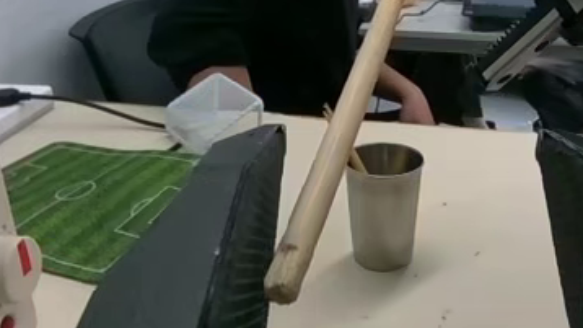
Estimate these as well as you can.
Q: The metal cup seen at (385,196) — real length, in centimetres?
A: That's around 10 centimetres.
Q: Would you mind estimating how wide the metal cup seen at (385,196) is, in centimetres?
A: It measures about 5 centimetres.
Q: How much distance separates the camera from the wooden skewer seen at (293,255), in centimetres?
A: Approximately 8 centimetres.
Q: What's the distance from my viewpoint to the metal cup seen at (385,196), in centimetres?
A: 49 centimetres or so.
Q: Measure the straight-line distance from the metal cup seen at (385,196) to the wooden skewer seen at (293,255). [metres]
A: Estimated: 0.41 metres.
